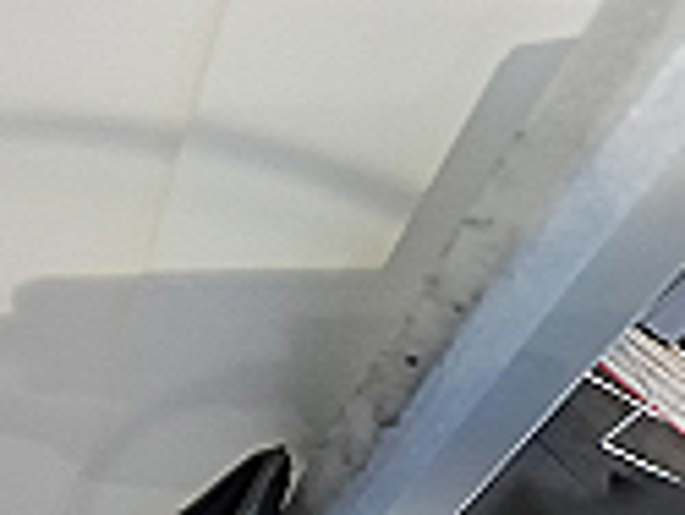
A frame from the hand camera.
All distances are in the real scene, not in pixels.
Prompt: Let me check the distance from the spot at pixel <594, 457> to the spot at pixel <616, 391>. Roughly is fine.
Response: 0.7 m

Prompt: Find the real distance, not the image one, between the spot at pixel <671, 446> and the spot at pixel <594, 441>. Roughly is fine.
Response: 0.5 m

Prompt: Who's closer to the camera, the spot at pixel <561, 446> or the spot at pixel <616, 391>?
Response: the spot at pixel <561, 446>

